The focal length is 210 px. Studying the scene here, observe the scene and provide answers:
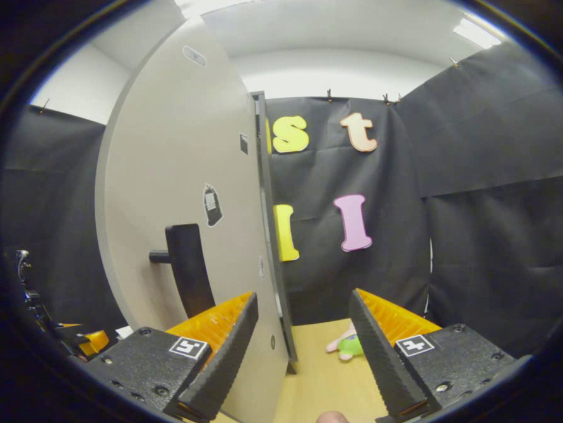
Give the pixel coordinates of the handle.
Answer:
(187, 268)

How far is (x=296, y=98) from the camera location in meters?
0.97

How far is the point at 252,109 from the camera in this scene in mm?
441

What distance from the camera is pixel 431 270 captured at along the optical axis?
0.78 metres

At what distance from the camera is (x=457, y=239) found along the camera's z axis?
62.8cm

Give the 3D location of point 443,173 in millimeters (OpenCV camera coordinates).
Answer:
(719, -201, 675)

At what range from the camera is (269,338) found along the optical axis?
1.078 ft

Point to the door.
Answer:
[177,217]

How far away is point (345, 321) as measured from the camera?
28.15 inches

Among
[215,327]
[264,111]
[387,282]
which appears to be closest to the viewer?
[215,327]

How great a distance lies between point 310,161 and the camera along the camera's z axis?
2.996 ft

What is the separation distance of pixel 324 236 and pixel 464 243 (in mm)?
658

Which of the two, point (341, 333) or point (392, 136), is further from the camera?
point (392, 136)

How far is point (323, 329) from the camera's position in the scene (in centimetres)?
69.0

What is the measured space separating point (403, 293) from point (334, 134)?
970 millimetres

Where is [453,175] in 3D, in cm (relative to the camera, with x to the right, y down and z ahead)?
(73.4, -18.4, 62.1)

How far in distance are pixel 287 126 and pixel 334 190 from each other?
1.435 feet

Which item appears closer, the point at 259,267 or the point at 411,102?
the point at 259,267

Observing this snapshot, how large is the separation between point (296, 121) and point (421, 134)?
646 millimetres
